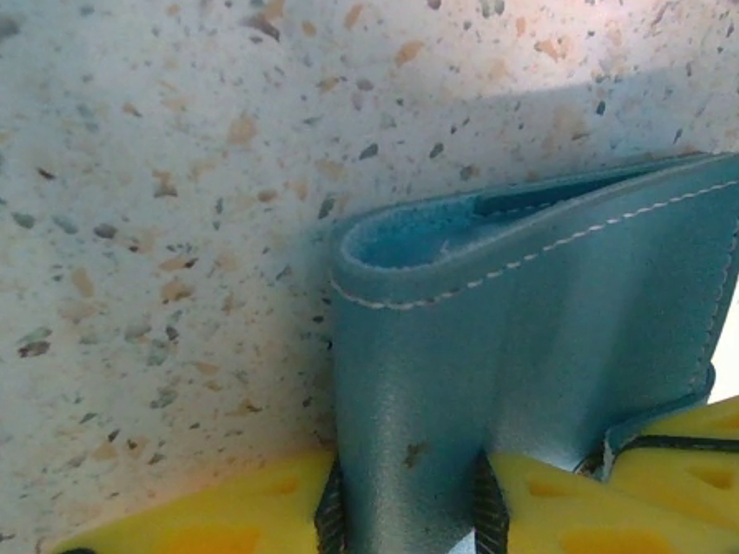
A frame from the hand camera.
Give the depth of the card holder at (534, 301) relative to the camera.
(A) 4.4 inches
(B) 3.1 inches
(B)
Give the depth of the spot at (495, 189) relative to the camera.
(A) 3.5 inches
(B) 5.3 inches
(A)
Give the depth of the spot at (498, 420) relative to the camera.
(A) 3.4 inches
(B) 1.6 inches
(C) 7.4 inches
(A)
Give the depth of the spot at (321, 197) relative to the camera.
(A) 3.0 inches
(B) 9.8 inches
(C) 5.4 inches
(A)
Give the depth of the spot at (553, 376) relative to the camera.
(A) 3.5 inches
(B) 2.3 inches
(A)
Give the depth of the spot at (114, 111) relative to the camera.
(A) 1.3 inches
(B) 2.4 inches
(B)
